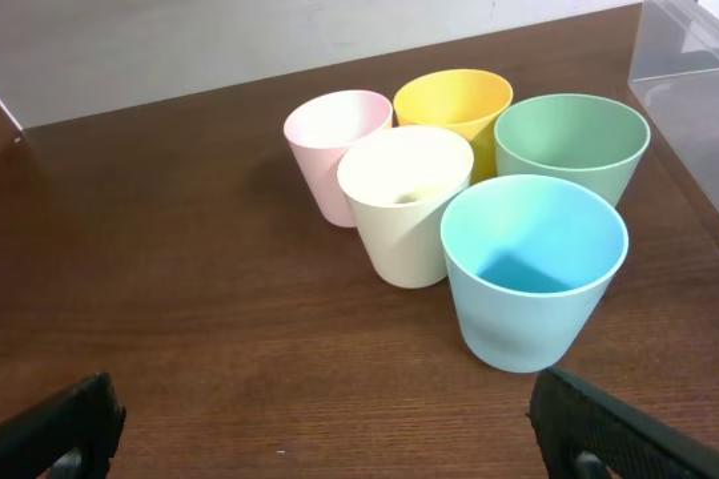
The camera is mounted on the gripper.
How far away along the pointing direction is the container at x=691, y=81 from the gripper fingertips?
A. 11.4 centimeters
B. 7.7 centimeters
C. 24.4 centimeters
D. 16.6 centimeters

C. 24.4 centimeters

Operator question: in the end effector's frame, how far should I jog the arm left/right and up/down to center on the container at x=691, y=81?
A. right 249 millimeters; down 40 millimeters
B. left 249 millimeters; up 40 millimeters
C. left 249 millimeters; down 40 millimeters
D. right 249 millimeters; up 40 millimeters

D. right 249 millimeters; up 40 millimeters

